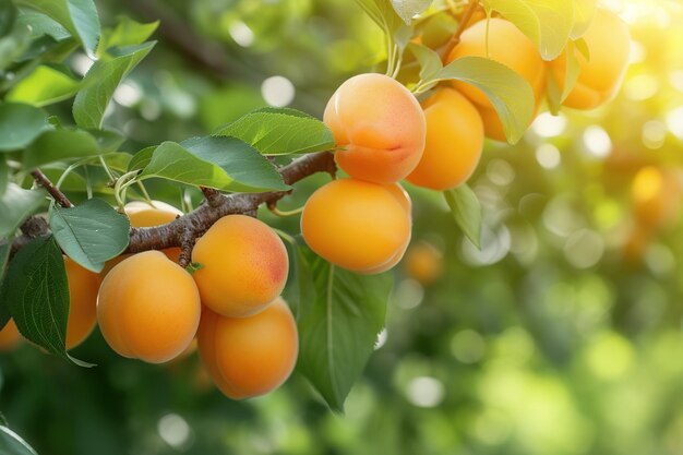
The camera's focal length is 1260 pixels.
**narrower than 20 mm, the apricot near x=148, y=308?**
No.

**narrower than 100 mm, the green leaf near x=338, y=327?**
Yes.

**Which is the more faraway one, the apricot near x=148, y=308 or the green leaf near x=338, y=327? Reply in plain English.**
Measured from the camera, the farther of the apricot near x=148, y=308 and the green leaf near x=338, y=327 is the green leaf.

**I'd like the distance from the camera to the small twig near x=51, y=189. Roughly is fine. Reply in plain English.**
By my estimate, the small twig near x=51, y=189 is 555 mm from the camera.

